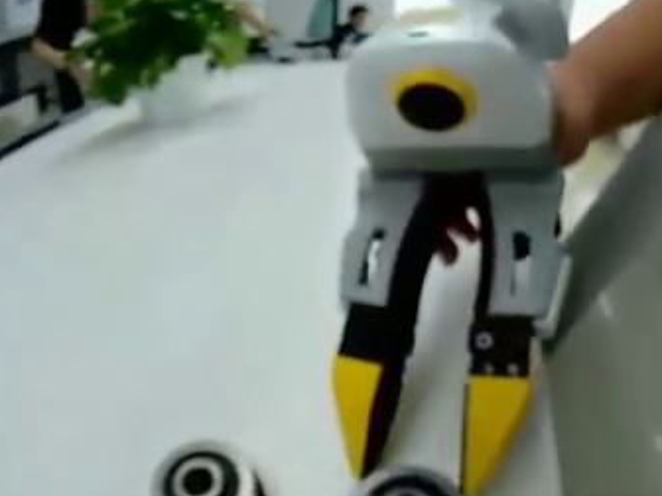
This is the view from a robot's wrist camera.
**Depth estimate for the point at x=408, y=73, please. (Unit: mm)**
Maybe 124 millimetres.

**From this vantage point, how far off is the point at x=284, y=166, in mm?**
Close to 465 millimetres.

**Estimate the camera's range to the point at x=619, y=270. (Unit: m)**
0.210 metres or so.

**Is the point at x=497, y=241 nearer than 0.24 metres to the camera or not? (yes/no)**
yes

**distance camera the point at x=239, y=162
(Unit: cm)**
Approximately 49.2 centimetres.

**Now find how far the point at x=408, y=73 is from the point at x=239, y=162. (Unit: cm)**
Around 39.4 centimetres.

